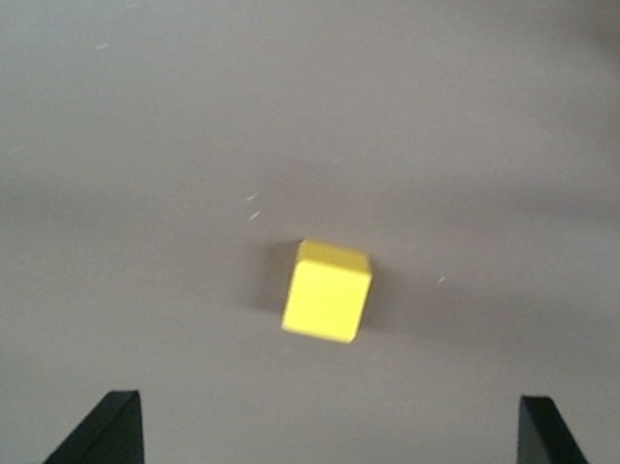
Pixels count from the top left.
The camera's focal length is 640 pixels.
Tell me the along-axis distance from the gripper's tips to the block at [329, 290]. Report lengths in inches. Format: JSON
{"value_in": 10.4}
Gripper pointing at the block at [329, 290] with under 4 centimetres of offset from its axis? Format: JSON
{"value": false}
